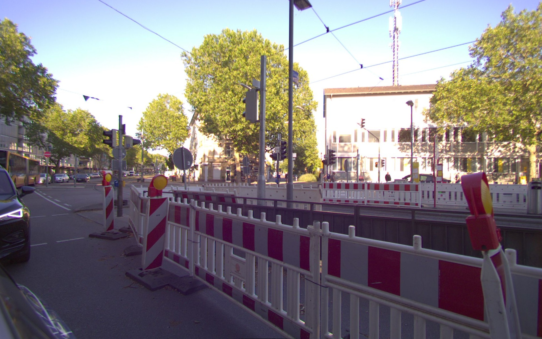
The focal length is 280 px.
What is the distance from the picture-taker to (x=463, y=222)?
29.2 ft

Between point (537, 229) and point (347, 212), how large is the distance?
18.5 ft

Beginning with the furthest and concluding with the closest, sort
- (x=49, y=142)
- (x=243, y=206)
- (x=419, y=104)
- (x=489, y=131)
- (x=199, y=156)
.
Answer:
(x=49, y=142) > (x=199, y=156) > (x=419, y=104) > (x=489, y=131) > (x=243, y=206)

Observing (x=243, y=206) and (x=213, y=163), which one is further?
(x=213, y=163)

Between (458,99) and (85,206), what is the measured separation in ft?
100

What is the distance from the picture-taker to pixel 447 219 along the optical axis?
9.61 meters

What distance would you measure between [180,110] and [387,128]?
48.9 m

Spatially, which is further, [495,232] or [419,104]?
[419,104]

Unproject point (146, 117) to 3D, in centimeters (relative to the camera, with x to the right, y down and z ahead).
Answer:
(-2671, -1093, 6225)

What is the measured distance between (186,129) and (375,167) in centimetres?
4939

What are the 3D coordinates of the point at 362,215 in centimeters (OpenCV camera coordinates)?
(352, 169, 1041)

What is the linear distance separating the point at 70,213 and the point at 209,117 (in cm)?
2531

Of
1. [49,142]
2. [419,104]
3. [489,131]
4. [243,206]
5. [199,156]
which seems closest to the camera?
[243,206]

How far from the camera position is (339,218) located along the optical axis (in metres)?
9.79

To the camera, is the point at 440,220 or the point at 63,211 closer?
the point at 440,220

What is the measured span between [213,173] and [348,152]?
88.1 ft

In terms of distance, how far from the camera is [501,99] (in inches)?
927

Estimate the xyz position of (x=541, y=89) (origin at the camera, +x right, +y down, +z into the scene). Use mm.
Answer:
(26470, -7368, 27144)

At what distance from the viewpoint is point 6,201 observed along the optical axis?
14.5 feet

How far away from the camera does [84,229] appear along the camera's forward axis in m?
7.51

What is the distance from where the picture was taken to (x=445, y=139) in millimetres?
35827

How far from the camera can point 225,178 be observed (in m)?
53.9

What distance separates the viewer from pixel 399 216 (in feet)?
35.4
